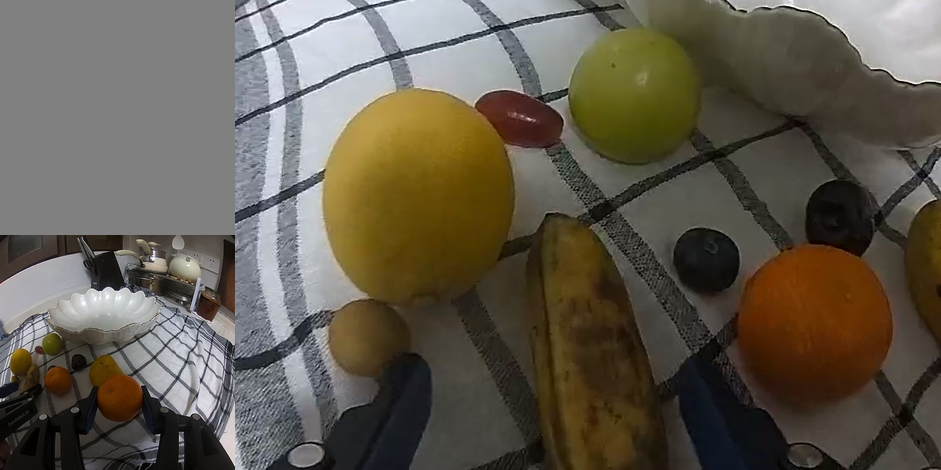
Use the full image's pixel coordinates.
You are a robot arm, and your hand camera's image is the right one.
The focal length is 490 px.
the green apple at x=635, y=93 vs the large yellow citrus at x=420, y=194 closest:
the large yellow citrus
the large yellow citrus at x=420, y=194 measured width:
2 inches
